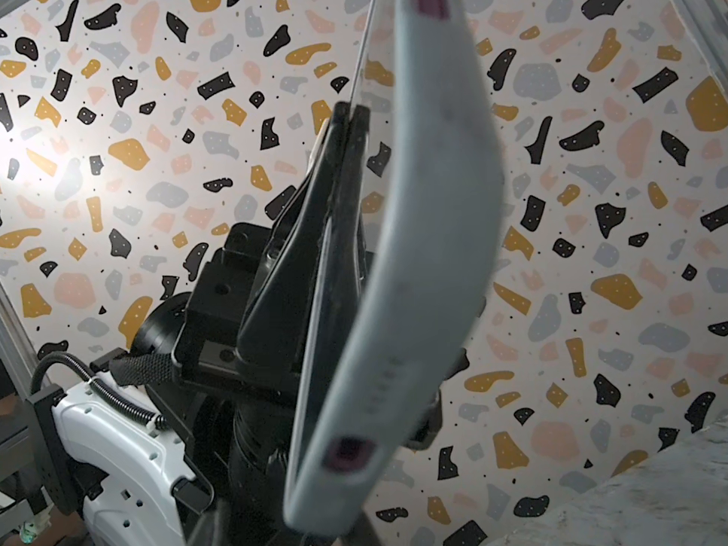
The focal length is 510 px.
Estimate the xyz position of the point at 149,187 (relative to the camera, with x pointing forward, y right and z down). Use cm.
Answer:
(70.8, -32.2, -11.9)

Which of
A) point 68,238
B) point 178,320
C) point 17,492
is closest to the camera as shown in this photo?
point 178,320

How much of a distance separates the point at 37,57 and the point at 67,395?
22.11 inches

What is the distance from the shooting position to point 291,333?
0.170 meters

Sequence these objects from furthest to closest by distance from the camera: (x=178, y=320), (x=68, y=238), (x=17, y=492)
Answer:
(x=17, y=492)
(x=68, y=238)
(x=178, y=320)

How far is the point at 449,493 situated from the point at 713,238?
475 millimetres

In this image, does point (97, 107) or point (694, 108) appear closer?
point (97, 107)

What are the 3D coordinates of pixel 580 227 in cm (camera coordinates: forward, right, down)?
(74.9, 28.6, -6.1)

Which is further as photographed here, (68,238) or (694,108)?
(694,108)

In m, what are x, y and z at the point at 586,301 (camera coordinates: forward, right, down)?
(0.751, 0.292, 0.034)

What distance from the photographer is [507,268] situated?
74.6cm

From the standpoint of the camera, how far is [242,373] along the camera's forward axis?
174 mm

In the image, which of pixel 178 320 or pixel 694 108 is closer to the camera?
pixel 178 320

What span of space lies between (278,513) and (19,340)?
2.062 ft

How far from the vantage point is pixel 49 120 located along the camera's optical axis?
2.268 feet

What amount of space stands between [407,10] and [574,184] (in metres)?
0.738

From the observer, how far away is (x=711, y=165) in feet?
2.461

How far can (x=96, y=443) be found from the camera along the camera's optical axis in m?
0.358

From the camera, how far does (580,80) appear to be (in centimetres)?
74.1

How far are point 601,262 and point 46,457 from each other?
69.9cm

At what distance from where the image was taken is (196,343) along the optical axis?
0.189 meters

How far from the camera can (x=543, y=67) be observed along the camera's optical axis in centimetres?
73.9

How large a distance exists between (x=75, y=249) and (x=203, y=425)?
575 millimetres
